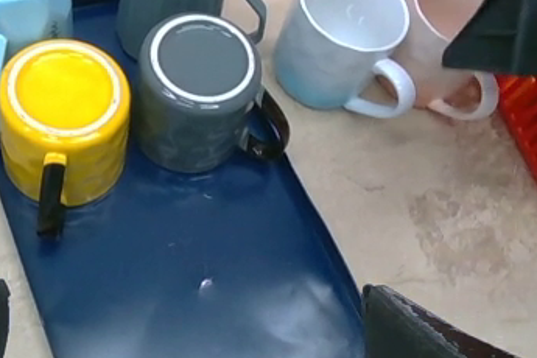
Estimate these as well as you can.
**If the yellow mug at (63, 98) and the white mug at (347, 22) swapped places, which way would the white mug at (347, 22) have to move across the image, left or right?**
Left

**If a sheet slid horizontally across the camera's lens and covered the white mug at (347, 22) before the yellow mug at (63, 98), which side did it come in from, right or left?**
Right

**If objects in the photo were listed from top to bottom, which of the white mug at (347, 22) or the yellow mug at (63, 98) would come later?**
The yellow mug

